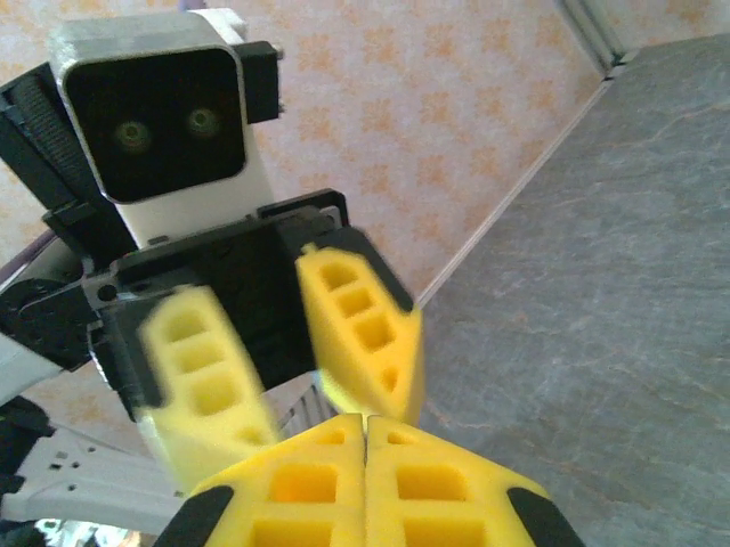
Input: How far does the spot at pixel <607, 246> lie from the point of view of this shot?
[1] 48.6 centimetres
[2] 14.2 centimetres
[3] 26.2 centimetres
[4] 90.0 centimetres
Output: 1
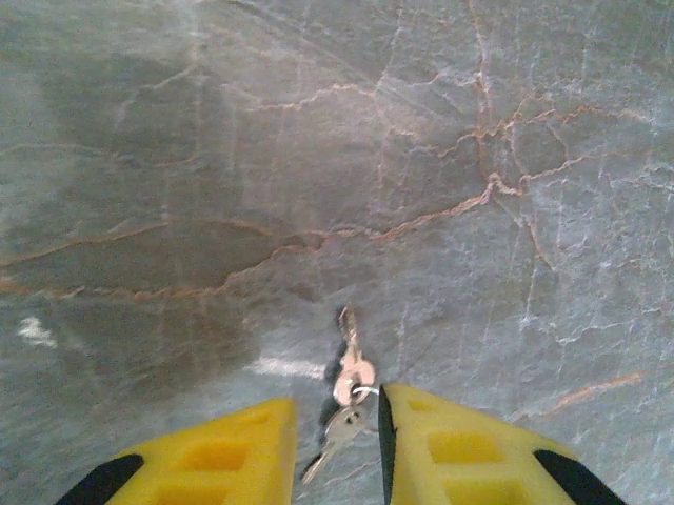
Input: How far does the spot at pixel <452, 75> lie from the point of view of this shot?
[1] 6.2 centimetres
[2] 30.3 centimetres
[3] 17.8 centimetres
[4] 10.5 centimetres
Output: 4
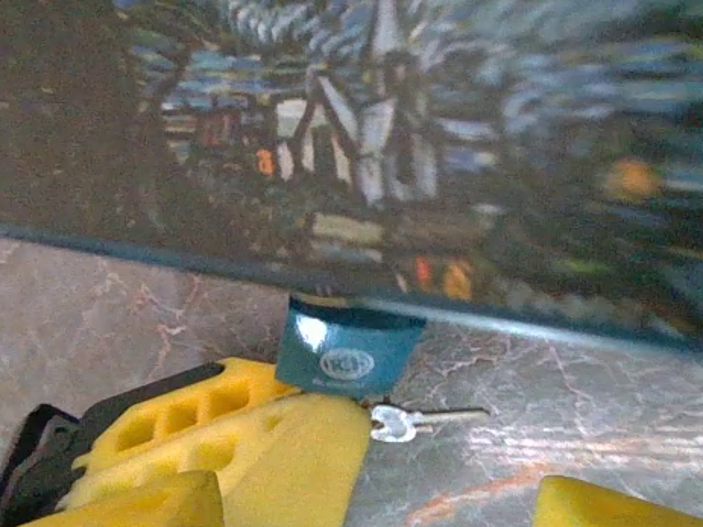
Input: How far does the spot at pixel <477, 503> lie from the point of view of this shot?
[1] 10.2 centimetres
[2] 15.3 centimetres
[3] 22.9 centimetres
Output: 2
